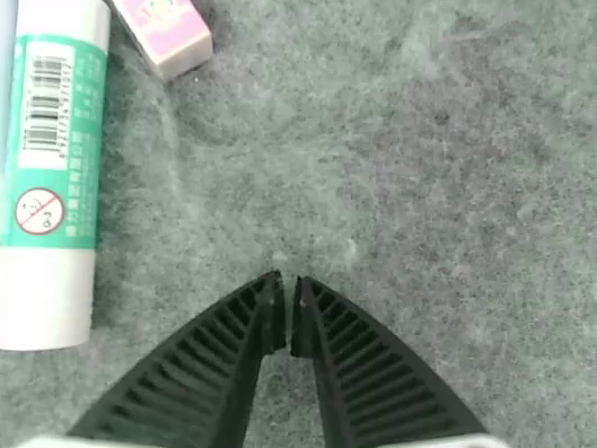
Which of the spot at [365, 401] and the spot at [24, 98] is at the greater distance from the camera?
[a] the spot at [365, 401] [b] the spot at [24, 98]
b
How far from the camera would you say the spot at [242, 253] is?
[a] 21.7 centimeters [b] 8.2 centimeters [c] 5.1 centimeters [d] 13.4 centimeters
d
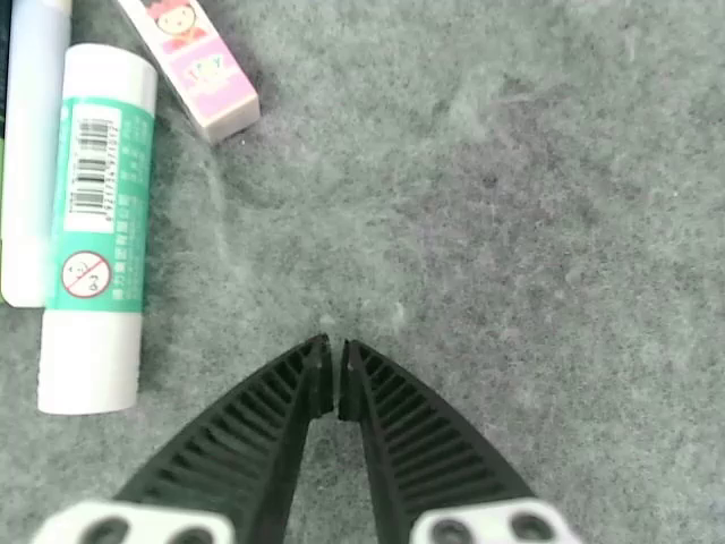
How far from the camera would you say the spot at [135, 292] is?
[a] 22.5 centimeters [b] 41.7 centimeters [c] 77.3 centimeters [d] 12.1 centimeters
d
